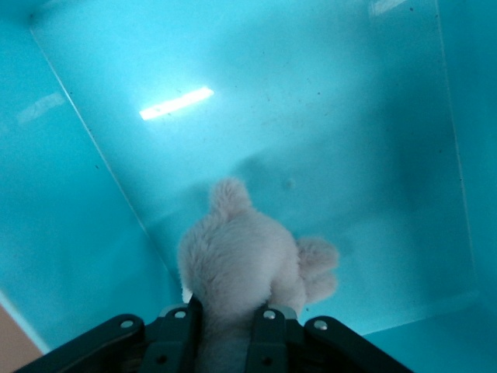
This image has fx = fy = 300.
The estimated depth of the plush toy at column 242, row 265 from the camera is 0.13 meters.
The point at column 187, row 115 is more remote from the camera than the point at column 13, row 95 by 0.04 meters.
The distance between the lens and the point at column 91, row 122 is 0.19 meters.
